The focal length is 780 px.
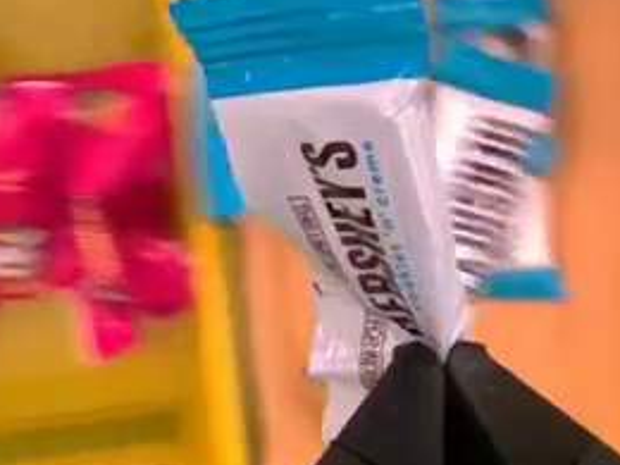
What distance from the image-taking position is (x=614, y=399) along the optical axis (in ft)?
0.684

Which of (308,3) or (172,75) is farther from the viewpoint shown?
(172,75)

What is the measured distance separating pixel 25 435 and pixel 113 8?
12.3cm

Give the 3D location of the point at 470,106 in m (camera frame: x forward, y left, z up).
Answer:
(0.202, -0.042, 0.033)

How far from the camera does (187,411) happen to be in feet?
0.754

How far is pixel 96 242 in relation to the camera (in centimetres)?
18.4

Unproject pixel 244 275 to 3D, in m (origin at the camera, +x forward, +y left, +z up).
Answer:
(0.189, 0.016, -0.011)

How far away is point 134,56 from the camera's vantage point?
8.52 inches

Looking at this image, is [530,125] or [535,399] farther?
[530,125]

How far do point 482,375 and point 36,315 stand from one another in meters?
0.169

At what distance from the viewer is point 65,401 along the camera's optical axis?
0.763 ft

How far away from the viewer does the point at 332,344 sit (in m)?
0.116

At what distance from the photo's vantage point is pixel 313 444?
20.3 centimetres

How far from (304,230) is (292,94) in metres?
0.019

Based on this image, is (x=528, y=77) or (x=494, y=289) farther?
(x=494, y=289)

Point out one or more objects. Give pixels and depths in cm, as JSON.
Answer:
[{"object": "blue-and-white wrapped candy bar", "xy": [342, 156], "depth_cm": 9.8}]

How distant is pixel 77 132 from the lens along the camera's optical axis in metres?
0.181

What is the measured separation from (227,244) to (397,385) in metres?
0.105
